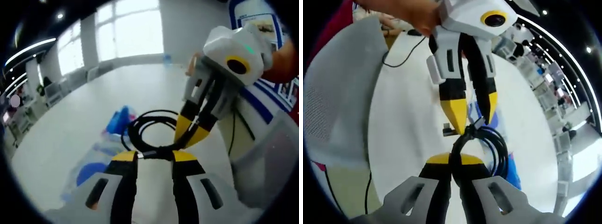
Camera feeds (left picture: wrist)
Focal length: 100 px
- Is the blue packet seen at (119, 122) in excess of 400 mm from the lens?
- no
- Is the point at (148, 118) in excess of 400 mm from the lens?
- no
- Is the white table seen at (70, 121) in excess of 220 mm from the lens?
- yes
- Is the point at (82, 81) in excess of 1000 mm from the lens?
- yes
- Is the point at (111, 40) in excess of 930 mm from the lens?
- yes
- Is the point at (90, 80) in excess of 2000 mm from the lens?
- no
